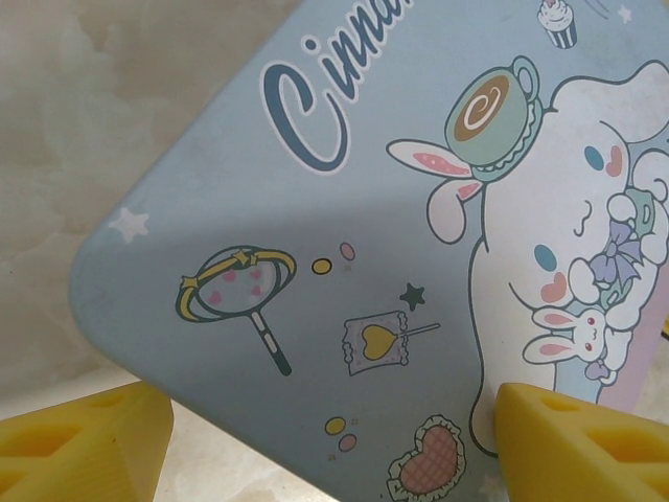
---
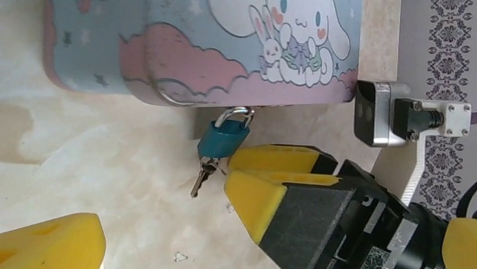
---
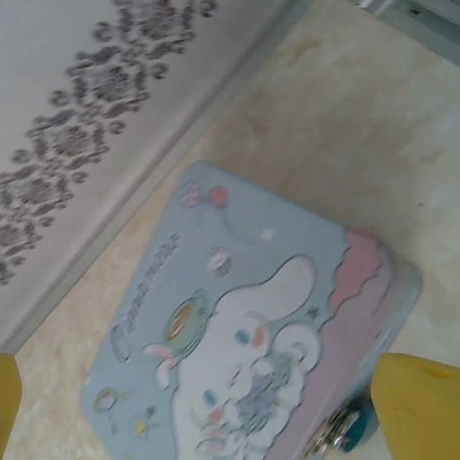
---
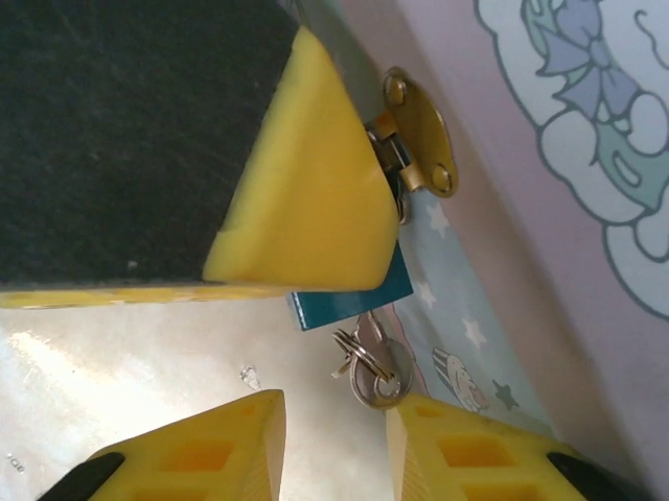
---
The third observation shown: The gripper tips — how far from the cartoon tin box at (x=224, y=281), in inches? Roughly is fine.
4 inches.
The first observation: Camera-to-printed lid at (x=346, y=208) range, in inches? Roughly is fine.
3 inches.
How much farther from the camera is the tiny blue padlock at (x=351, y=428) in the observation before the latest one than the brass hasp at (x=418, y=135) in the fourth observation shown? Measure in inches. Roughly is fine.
5 inches.
